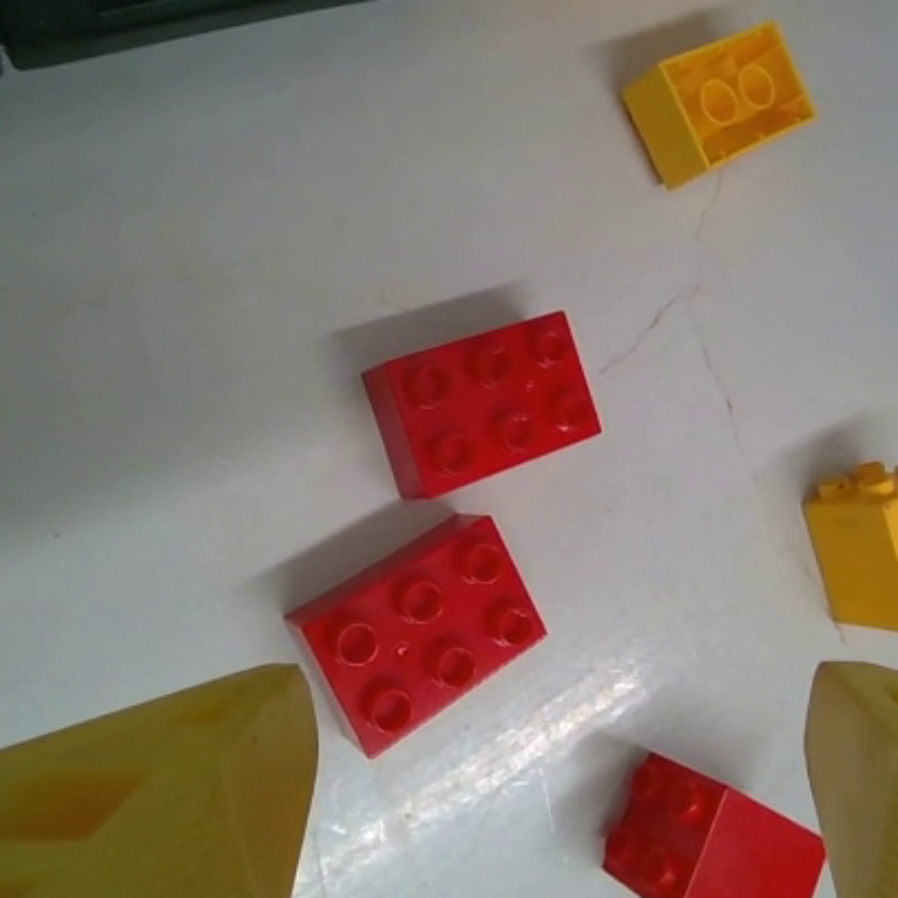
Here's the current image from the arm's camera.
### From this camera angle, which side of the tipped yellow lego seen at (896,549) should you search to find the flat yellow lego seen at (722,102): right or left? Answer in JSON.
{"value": "left"}

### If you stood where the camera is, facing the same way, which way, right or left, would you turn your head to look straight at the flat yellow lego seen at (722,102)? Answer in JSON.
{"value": "right"}

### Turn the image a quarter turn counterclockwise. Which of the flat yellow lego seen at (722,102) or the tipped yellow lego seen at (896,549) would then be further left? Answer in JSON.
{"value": "the flat yellow lego"}

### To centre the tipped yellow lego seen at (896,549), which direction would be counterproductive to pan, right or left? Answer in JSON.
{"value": "left"}

